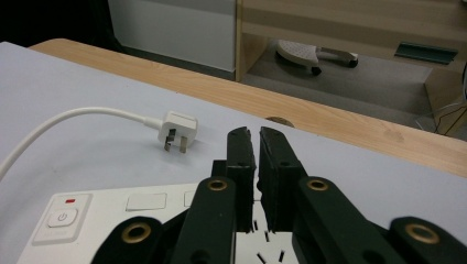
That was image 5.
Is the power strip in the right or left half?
left
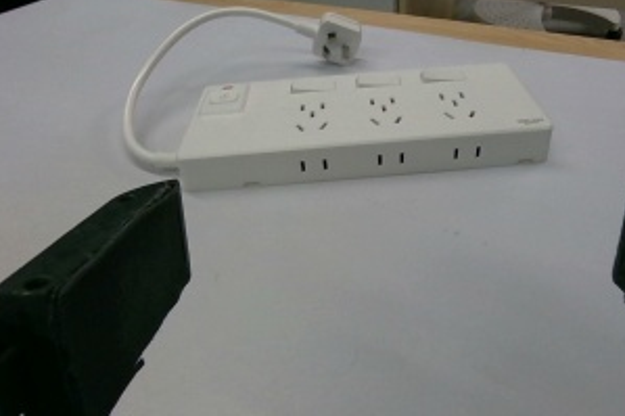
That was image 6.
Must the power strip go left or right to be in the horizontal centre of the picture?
left
